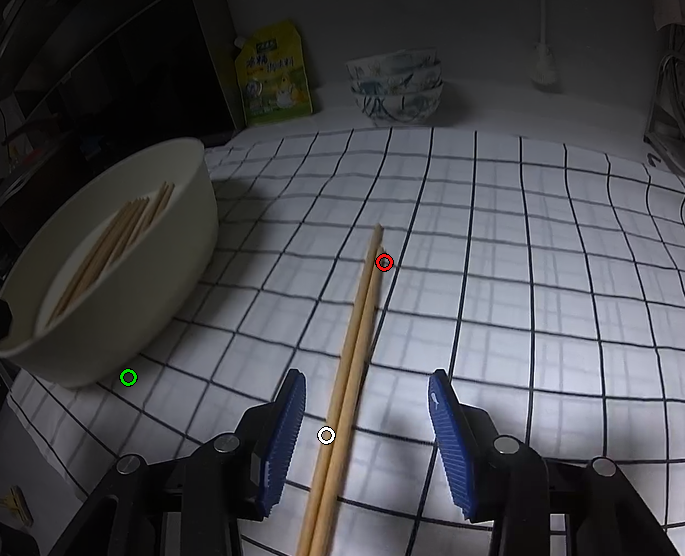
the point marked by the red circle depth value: 24.4 centimetres
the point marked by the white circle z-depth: 16.3 centimetres
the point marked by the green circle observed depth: 21.6 centimetres
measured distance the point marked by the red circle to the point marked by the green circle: 21.8 centimetres
